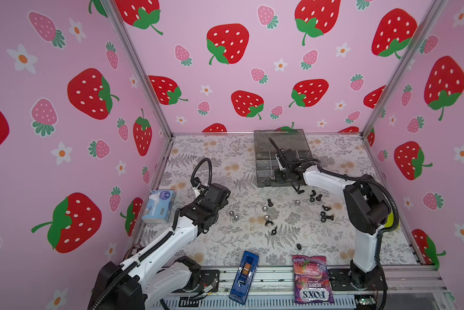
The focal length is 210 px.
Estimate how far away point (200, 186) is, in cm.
71.3
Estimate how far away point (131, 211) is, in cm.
91.8
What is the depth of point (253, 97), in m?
1.084
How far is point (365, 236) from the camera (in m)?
0.554
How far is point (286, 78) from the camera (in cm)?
100.4
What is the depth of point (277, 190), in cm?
99.7
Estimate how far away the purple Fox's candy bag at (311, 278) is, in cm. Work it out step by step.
Opposite edges: (293, 279), (329, 277)
True size ≈ 12.9 cm
Size in the image = √((329 − 293)² + (279 − 277)²) = 36 px
Depth = focal length × true size / size in the image = 210 × 12.9 / 36 = 75.2 cm
